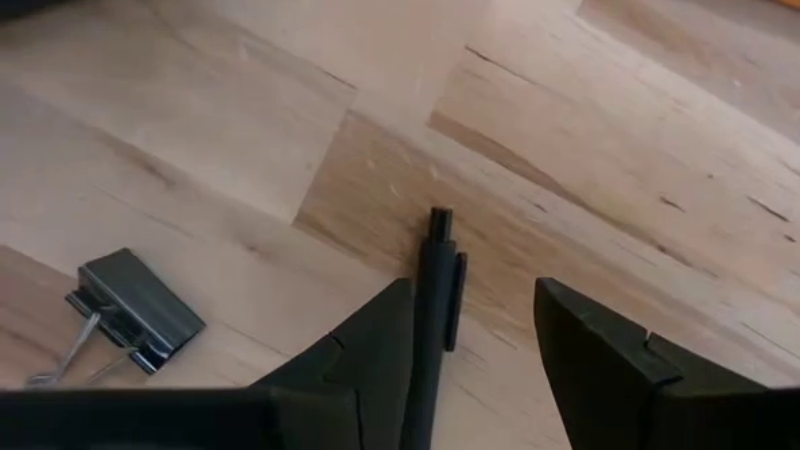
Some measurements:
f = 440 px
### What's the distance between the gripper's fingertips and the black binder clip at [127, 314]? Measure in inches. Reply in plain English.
Right now, the black binder clip at [127, 314] is 3.7 in from the gripper tips.

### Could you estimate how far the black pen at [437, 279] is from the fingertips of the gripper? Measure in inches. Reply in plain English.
The black pen at [437, 279] sits 0.7 in from the gripper's fingertips.

